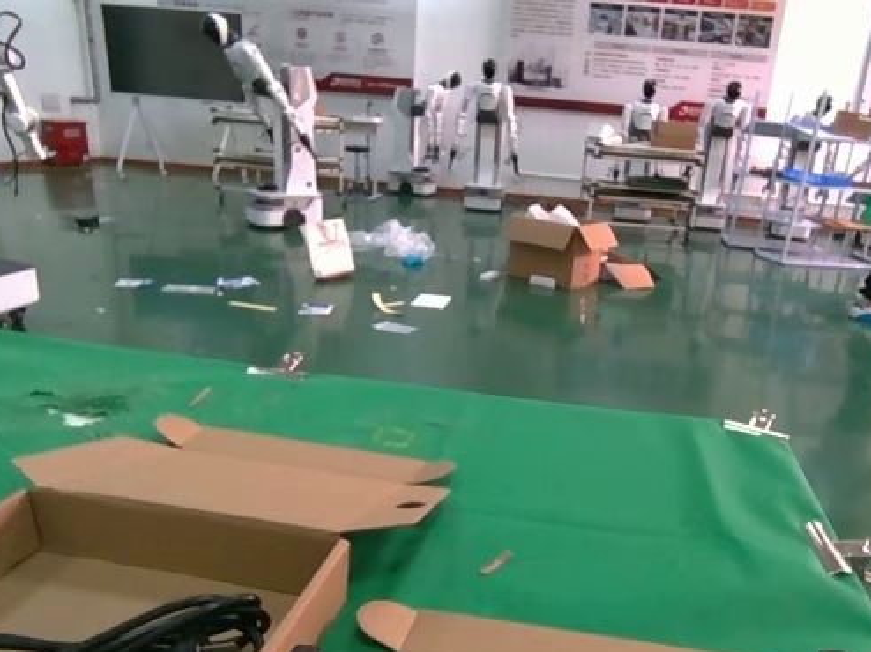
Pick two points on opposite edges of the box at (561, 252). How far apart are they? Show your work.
Actual span ≈ 60.8 cm
Edges: (509, 247), (600, 257)
Span in the image = √((600 − 509)² + (257 − 247)²) = 92 px
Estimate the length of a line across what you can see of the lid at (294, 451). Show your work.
Actual span ≈ 29.8 cm
Edges: (158, 428), (447, 477)
Span in the image = √((447 − 158)² + (477 − 428)²) = 293 px
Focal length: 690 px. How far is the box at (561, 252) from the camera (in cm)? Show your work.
Depth = focal length × actual span ÷ span in the image = 690 × 60.8 ÷ 92 = 456.0 cm
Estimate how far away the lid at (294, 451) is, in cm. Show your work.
Depth = focal length × actual span ÷ span in the image = 690 × 29.8 ÷ 293 = 70.2 cm
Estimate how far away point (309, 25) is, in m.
6.76
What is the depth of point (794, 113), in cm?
650.3
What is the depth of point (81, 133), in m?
6.89
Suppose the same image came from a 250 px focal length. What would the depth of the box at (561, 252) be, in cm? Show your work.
Depth = focal length × actual span ÷ span in the image = 250 × 60.8 ÷ 92 = 165.2 cm
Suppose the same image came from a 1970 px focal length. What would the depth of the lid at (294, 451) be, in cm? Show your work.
Depth = focal length × actual span ÷ span in the image = 1970 × 29.8 ÷ 293 = 200.4 cm
